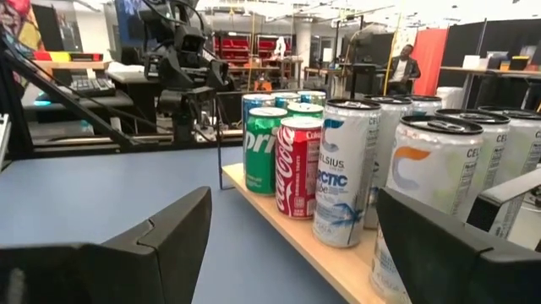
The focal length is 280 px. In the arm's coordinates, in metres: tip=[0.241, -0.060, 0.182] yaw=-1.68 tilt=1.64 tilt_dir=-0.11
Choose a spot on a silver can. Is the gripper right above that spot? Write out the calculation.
Silver can: at (521, 155)
Going straight down, the gripper lands: below the image
Offset right in the image ≈ 0.215 m
Offset up in the image ≈ 0.136 m
Image right, in the arm's axes = (cos(yaw), sin(yaw)) = (cos(-1.68), sin(-1.68)) = (-0.109, -0.994)
Image up, in the arm's axes = (-sin(yaw), cos(yaw)) = (0.994, -0.109)
Move = offset right * image right + offset up * image up = 0.215 * (-0.109, -0.994) + 0.136 * (0.994, -0.109) = (0.112, -0.229) m
New position = tip + move = (0.241, -0.060) + (0.112, -0.229) = (0.353, -0.289) m
Length of the move = sqrt(0.112^2 + (-0.229)^2) = 0.255 m
Lined up (within 0.02 m)? 0.255 >= 0.02, so no
